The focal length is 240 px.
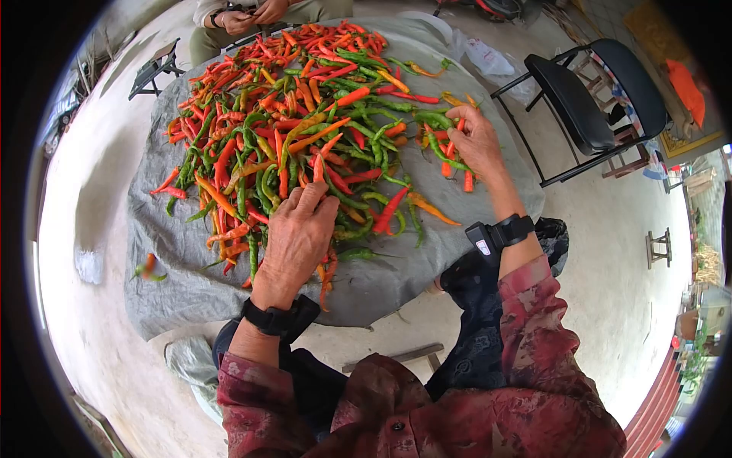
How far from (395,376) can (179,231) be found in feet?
1.596

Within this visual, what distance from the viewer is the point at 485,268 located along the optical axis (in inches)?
14.50

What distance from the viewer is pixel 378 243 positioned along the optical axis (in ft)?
1.161

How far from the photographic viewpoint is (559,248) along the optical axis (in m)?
0.740

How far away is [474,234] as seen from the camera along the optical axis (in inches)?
12.51

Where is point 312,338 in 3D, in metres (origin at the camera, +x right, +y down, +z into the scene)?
(-0.239, 0.342, 0.692)

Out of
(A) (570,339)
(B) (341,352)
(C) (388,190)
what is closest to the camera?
(A) (570,339)

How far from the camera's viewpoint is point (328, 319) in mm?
318

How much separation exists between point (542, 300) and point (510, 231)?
105mm

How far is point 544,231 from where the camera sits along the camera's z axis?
763 millimetres

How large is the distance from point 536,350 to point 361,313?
0.247m

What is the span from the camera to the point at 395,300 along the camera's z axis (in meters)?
0.345

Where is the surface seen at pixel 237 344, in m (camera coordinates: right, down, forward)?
(-0.175, 0.131, 0.214)

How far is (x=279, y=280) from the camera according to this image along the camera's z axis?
0.238 meters

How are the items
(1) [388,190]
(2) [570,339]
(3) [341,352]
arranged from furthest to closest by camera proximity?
1. (3) [341,352]
2. (1) [388,190]
3. (2) [570,339]

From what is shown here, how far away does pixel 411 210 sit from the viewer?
0.369 metres

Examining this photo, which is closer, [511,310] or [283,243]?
[283,243]

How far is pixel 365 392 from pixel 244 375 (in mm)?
224

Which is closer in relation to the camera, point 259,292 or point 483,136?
point 259,292

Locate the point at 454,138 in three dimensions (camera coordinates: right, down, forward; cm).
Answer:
(10.1, -13.8, 31.0)

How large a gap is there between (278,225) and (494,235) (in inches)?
11.09

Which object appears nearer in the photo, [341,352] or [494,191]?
[494,191]

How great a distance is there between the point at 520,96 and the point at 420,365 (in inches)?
56.39
